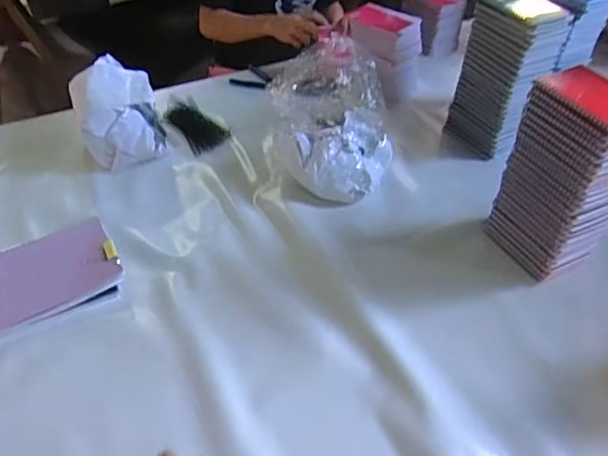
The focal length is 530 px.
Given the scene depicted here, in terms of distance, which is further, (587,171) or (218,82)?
(218,82)

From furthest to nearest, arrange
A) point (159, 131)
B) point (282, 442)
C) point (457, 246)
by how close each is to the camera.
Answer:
point (159, 131)
point (457, 246)
point (282, 442)

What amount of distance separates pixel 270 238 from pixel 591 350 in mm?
496

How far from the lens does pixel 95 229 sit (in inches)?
32.74

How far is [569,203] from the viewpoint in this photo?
71.5 centimetres

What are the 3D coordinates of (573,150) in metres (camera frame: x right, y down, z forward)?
(0.340, -0.098, 0.683)

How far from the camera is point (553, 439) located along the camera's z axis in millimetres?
647

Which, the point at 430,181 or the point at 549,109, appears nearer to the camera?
the point at 549,109

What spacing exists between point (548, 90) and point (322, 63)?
0.414 m

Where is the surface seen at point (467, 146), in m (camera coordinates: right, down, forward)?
(0.312, -0.157, 1.029)

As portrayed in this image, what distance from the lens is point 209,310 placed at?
2.546ft

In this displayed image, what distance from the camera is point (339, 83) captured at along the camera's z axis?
95.0cm

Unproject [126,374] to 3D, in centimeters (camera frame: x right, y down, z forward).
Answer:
(-23.9, 19.7, 69.8)

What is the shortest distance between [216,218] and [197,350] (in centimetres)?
26.3

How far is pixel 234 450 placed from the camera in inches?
24.86

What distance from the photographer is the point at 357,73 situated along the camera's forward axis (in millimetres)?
937

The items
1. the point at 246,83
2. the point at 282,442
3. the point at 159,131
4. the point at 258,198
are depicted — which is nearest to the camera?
the point at 282,442

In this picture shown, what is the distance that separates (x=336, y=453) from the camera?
626 millimetres

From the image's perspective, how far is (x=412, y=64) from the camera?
114.5 cm

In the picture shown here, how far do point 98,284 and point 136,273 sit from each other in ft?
0.188

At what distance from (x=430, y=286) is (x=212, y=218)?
38.0 cm

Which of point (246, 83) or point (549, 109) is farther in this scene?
point (246, 83)

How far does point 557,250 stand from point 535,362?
16.0 cm
